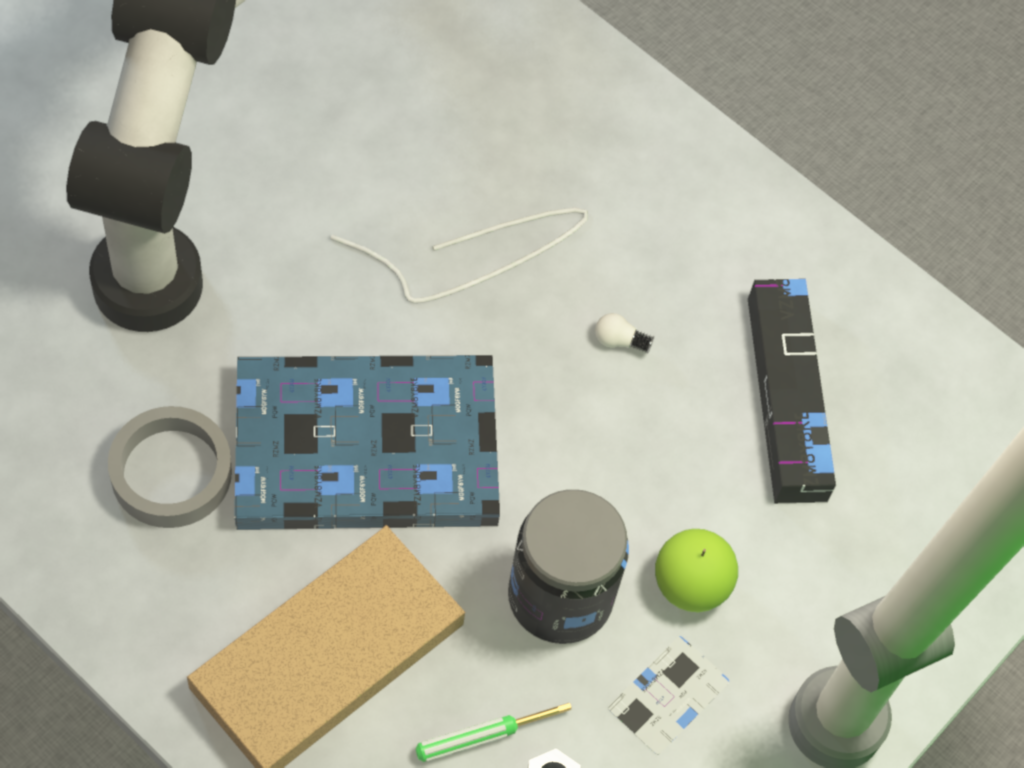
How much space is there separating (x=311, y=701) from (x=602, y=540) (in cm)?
25.2

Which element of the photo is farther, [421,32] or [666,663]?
[421,32]

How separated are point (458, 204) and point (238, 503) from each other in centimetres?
35.0

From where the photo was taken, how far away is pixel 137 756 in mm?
2429

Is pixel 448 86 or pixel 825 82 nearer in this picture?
pixel 448 86

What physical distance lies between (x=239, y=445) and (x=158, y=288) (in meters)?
0.155

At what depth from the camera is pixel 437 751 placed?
155.4cm

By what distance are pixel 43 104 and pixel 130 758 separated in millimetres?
923

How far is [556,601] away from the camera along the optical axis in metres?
1.535

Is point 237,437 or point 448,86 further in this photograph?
point 448,86

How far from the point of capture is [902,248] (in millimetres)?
2838

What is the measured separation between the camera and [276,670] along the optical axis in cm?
155.8

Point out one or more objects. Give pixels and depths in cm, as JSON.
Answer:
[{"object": "card", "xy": [668, 695], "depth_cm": 160.2}, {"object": "screwdriver", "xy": [479, 734], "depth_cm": 156.0}]

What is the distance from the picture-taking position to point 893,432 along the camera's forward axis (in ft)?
5.659

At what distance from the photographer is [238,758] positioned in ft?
5.100

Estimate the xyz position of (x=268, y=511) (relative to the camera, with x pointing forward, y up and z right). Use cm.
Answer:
(162.3, -10.1, -19.2)

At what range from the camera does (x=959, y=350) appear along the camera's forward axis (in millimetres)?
1766

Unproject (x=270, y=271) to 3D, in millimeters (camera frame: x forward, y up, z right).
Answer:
(1753, 96, -206)
